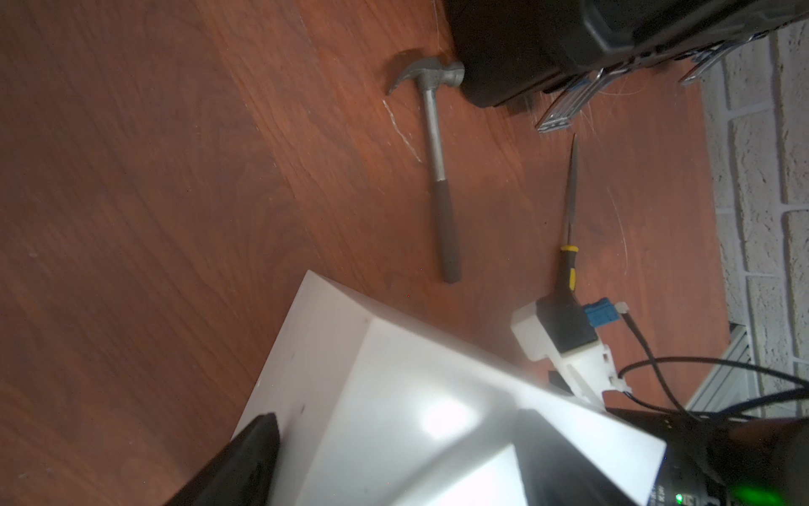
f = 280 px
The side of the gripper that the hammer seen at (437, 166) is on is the right.
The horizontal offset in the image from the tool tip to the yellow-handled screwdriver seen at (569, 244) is 7.5 inches to the right.
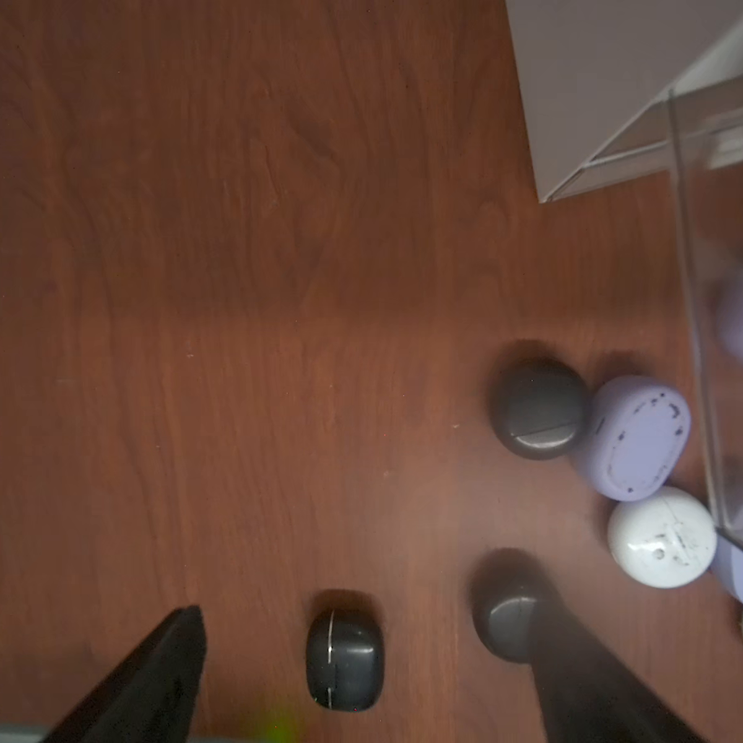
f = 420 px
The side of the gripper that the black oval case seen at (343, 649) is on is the left.
